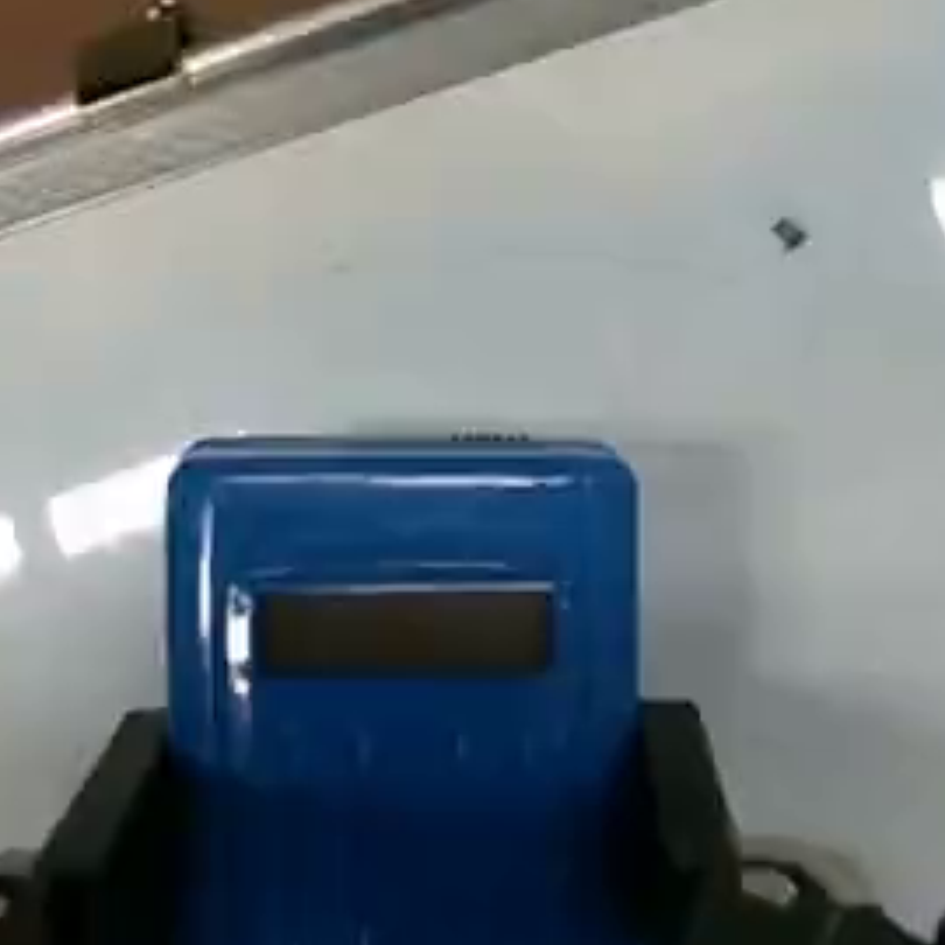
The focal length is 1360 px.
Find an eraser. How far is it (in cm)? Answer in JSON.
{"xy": [400, 638], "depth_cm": 13.5}
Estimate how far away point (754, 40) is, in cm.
17.6
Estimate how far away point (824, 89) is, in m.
0.17
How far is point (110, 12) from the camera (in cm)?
21.0
